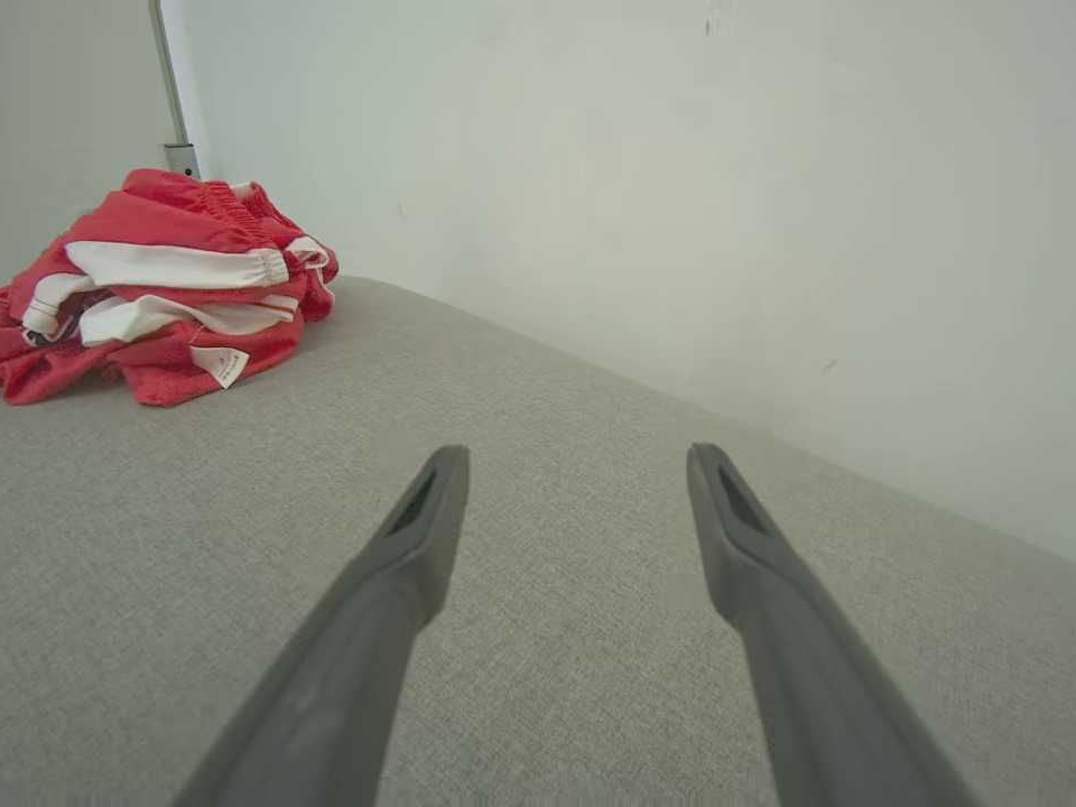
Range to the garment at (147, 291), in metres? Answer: Roughly 0.304 metres.
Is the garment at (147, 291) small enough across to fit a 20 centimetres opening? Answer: Yes
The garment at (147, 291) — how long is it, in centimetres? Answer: Around 18.8 centimetres long.
